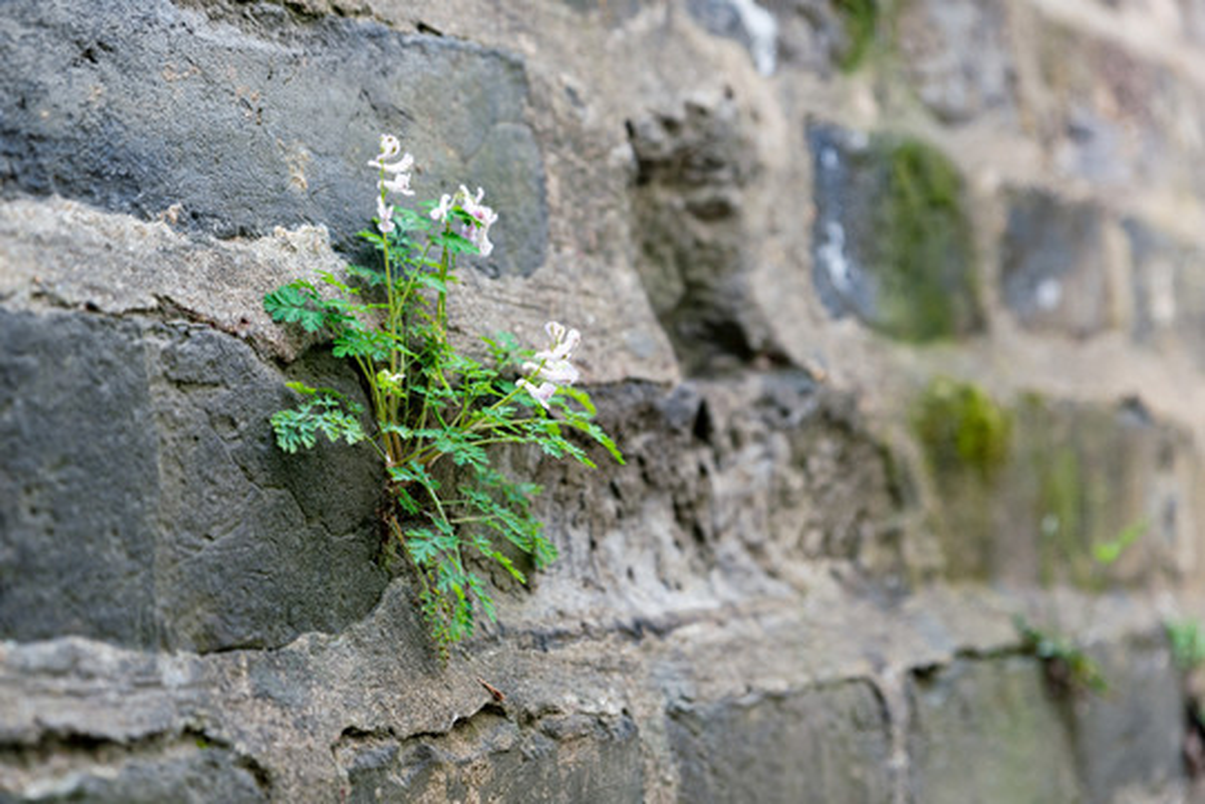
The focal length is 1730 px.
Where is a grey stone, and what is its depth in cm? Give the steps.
Position in the image: (255, 503)
Endpoints: (206, 329), (293, 635)
Apparent size = √((293 − 206)² + (635 − 329)²) = 318 px
Physical size ≈ 14.3 cm
Depth = focal length × physical size / apparent size = 1730 × 14.3 / 318 = 77.8 cm
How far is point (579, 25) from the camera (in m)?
0.976
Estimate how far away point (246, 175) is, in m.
0.809
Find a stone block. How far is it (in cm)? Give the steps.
Position in the image: (697, 231)
Endpoints: (683, 101), (712, 367)
Apparent size = √((712 − 683)² + (367 − 101)²) = 268 px
Physical size ≈ 15.9 cm
Depth = focal length × physical size / apparent size = 1730 × 15.9 / 268 = 102.6 cm
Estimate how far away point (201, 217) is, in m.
0.792
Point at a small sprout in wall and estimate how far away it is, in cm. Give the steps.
Position in the image: (438, 398)
Endpoints: (371, 161), (492, 617)
Apparent size = √((492 − 371)² + (617 − 161)²) = 472 px
Physical size ≈ 22.7 cm
Depth = focal length × physical size / apparent size = 1730 × 22.7 / 472 = 83.2 cm
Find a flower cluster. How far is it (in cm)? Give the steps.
Position in the image: (391, 184)
Endpoints: (384, 233), (396, 137)
Apparent size = √((396 − 384)² + (233 − 137)²) = 97 px
Physical size ≈ 4.6 cm
Depth = focal length × physical size / apparent size = 1730 × 4.6 / 97 = 82.0 cm
